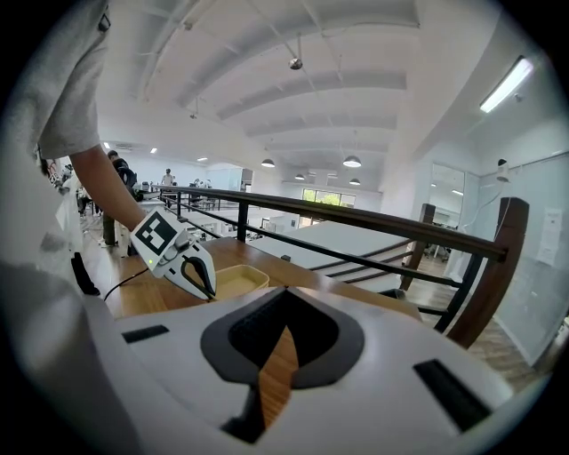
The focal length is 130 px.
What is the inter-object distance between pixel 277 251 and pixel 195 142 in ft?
16.756

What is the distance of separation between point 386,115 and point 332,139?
211.2 centimetres

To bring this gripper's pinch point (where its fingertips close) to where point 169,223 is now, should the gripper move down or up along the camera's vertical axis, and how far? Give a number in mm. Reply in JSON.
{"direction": "up", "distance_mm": 52}

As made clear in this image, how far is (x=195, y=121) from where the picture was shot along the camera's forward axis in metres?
3.620

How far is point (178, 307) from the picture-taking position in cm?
24.7

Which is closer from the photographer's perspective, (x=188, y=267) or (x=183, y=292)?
(x=183, y=292)

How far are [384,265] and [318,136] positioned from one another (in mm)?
5265

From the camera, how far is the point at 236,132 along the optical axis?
15.658 feet

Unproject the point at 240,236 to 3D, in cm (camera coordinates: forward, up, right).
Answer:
(96.9, -10.3, -35.4)

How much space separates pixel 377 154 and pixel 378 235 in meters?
4.292

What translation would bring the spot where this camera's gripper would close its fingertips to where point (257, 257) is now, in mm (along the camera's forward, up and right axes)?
(501, -107, -135)

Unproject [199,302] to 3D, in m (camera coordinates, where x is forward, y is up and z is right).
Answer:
(0.286, -0.211, -0.233)

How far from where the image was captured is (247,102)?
3.149 meters

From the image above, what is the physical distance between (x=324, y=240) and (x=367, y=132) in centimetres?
398.6

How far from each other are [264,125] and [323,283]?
5675 millimetres

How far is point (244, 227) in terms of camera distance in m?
0.946

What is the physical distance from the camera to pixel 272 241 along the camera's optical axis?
288.8cm

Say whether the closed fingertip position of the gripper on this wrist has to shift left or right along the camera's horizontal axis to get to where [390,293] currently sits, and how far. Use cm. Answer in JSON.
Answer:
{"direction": "right", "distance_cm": 157.1}

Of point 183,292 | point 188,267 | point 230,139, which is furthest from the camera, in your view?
point 230,139

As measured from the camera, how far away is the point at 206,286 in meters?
0.236

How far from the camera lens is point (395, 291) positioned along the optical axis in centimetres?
158.7

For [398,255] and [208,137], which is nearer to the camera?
[398,255]

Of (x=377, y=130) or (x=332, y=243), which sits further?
(x=377, y=130)

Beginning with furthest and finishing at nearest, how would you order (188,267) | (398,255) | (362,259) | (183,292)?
1. (398,255)
2. (362,259)
3. (188,267)
4. (183,292)

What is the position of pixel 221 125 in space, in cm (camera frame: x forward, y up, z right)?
(433.0, 388.7, -262.8)

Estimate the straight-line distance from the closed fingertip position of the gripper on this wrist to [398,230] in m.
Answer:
0.602

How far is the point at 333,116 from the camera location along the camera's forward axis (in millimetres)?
3338
